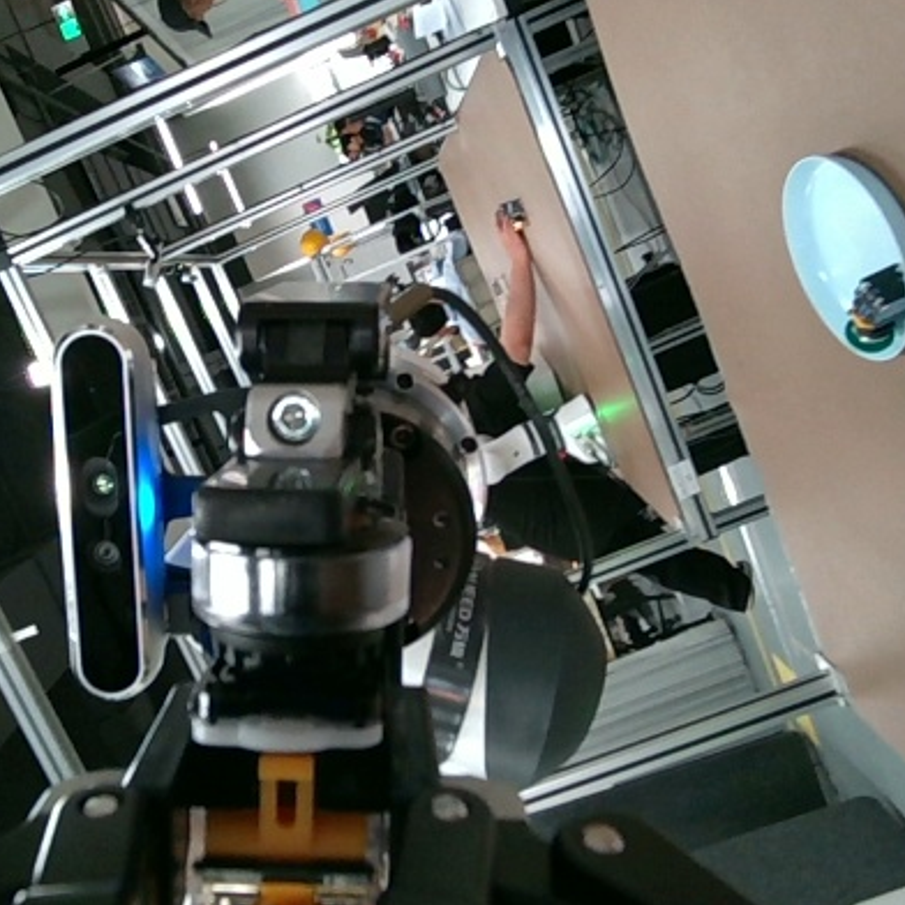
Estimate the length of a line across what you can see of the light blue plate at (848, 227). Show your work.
Real size ≈ 17.6 cm
Edges: (820, 158), (894, 356)
Apparent size = √((894 - 820)² + (356 - 158)²) = 211 px
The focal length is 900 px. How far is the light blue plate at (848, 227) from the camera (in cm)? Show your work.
Depth = focal length · real size / apparent size = 900 · 17.6 / 211 = 75.1 cm
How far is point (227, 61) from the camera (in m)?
1.24
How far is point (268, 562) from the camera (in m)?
0.13
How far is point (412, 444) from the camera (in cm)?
21.2
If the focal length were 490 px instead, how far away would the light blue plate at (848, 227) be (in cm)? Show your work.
Depth = focal length · real size / apparent size = 490 · 17.6 / 211 = 40.9 cm
